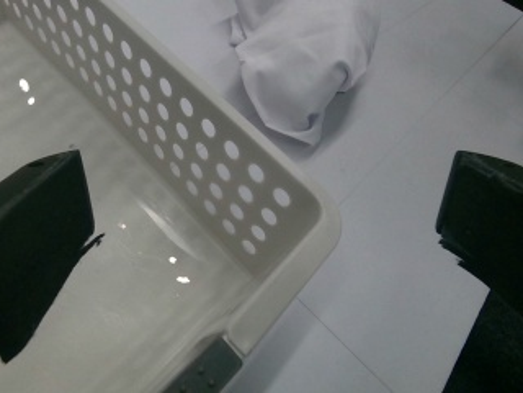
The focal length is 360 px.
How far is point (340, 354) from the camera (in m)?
0.189
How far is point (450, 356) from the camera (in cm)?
20.3
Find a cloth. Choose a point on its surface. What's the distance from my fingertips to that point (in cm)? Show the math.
Where the fingertips would meet: at (257, 181), depth ~ 10.8 cm
Cloth: at (312, 56), depth ~ 23.0 cm
Ahead = object depth - fingertip depth = 23.0 - 10.8 = 12.2 cm
Right of the fingertips ~ 4.1 cm
Down from the fingertips ~ -8.6 cm
Straight-line distance = sqrt(ahead**2 + right**2 + down**2) = sqrt(12.2**2 + 4.1**2 + (-8.6)**2) = 15.5 cm
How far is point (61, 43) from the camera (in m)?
0.219
